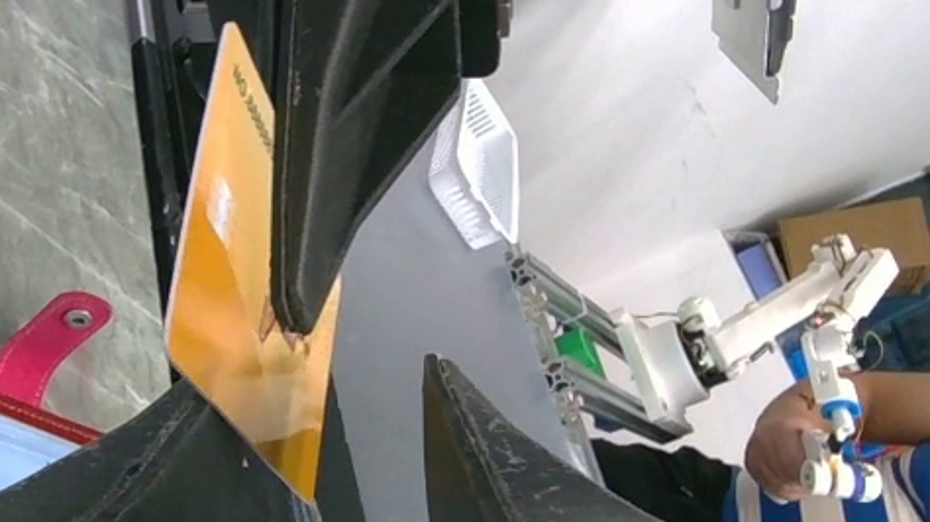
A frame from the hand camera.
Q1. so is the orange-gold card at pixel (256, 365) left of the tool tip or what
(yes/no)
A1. Yes

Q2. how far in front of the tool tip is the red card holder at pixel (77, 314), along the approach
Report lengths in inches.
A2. 3.7 in

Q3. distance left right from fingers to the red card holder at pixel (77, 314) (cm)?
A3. Left: 9.6 cm

